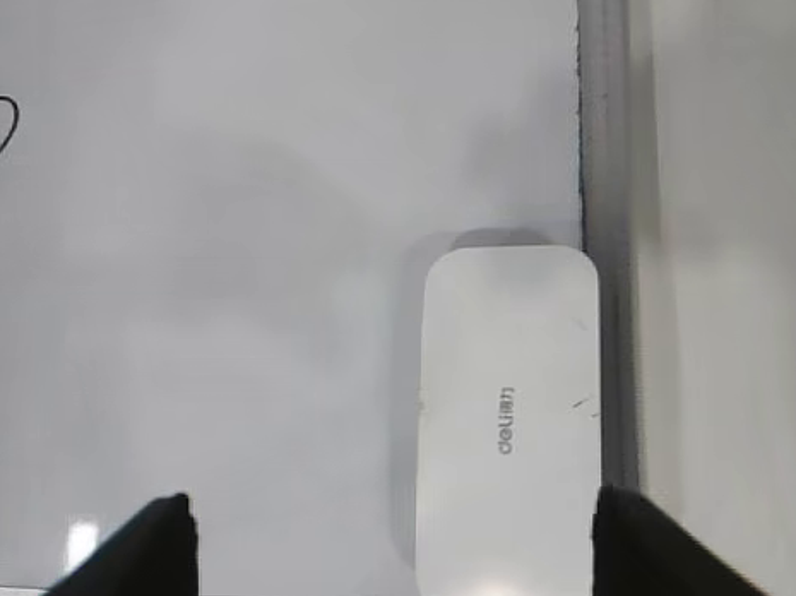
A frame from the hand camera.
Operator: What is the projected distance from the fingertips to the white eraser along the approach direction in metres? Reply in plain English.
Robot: It's 0.143m.
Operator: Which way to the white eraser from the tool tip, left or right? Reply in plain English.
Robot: Right, as far as I can tell.
